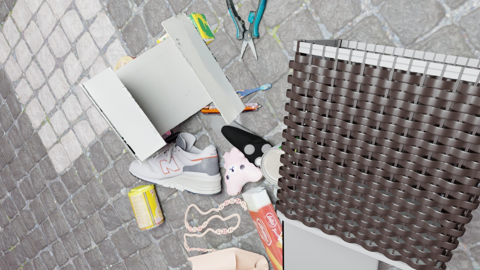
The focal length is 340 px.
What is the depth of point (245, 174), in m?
0.709
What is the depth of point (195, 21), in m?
0.726
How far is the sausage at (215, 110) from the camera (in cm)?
73.7
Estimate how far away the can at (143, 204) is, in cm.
88.3
